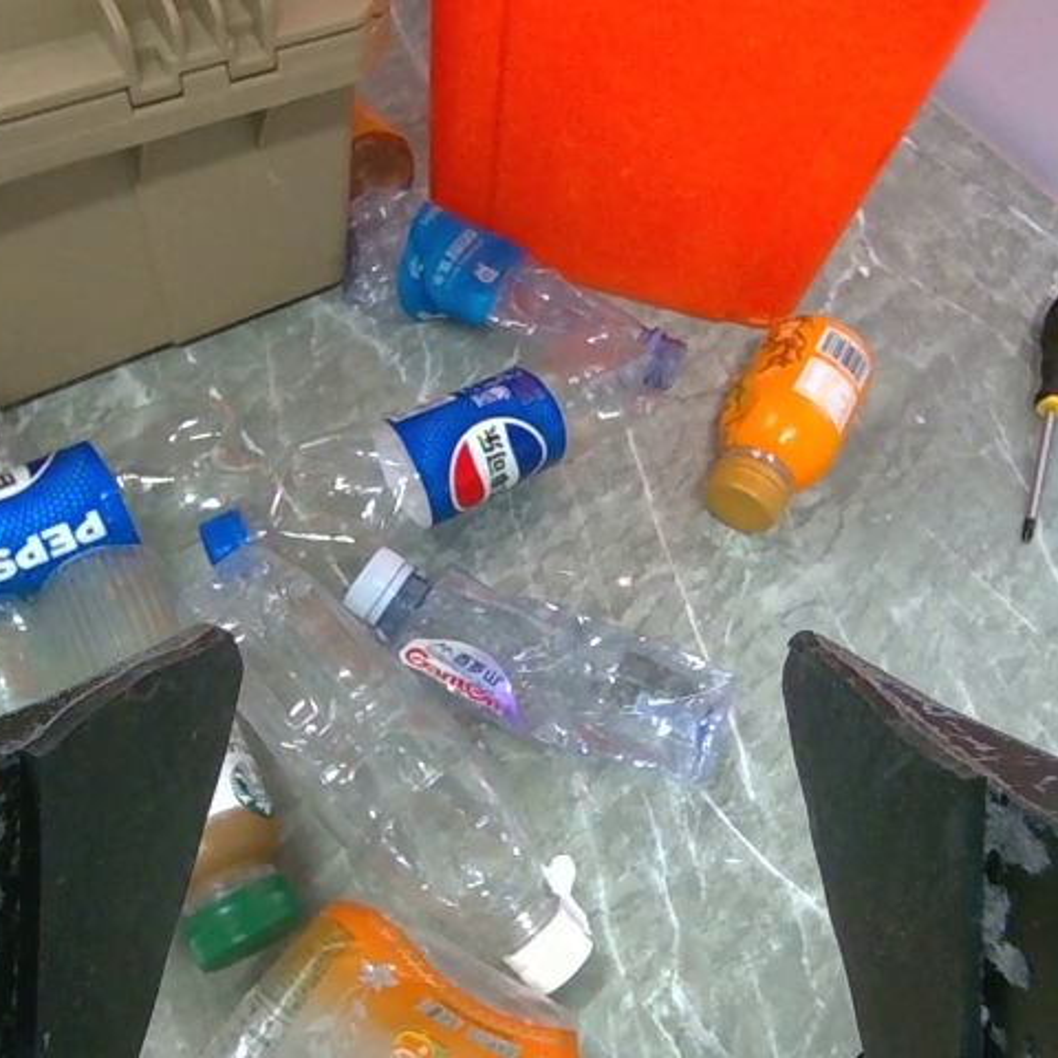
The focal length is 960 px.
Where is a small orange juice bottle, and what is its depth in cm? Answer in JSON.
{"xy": [794, 404], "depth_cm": 48.1}
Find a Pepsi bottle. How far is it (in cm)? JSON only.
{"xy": [479, 444], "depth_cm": 44.0}
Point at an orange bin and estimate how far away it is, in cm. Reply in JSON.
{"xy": [673, 133], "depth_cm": 47.3}
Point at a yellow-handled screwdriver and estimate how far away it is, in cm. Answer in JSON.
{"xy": [1052, 397], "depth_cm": 57.3}
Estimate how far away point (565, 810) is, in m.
0.418
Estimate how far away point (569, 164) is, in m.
0.504
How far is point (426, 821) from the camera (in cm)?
37.6
